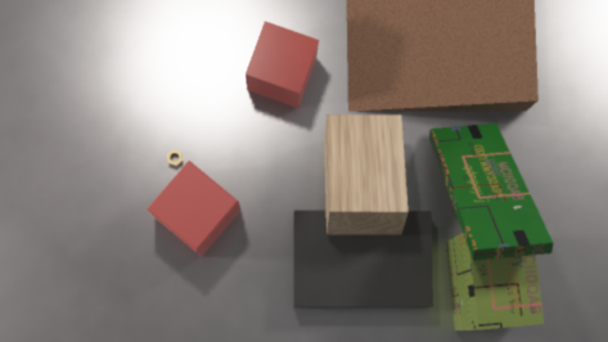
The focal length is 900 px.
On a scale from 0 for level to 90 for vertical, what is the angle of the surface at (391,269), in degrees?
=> 0
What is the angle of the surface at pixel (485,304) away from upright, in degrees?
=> 90
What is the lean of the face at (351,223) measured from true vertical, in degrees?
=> 19
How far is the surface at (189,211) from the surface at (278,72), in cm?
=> 14.3
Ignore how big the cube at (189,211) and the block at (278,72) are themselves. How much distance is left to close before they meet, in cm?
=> 9.0
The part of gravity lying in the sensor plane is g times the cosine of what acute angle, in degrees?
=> 79
